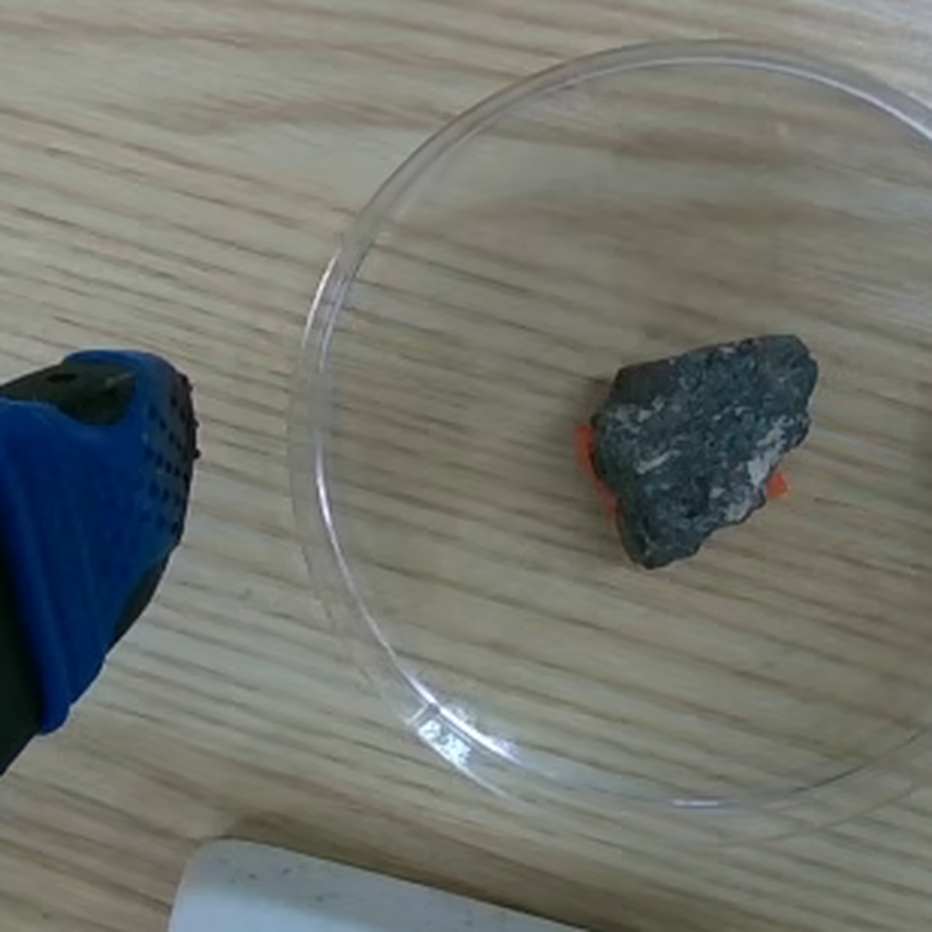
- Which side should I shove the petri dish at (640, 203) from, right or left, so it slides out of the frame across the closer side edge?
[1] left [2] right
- 1
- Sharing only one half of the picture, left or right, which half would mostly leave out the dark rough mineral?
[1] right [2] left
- 2
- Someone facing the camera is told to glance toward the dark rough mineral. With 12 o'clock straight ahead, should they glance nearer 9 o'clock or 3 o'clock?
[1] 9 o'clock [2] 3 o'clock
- 1
